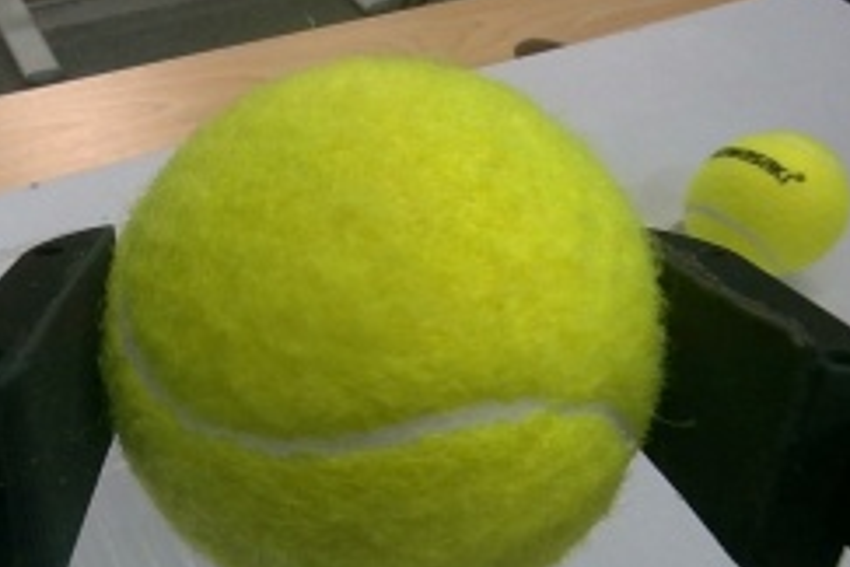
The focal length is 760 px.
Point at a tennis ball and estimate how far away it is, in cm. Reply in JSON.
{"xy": [767, 204], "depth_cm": 32.3}
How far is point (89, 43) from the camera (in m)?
1.586
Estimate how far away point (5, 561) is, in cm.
8.1
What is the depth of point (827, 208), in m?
0.320
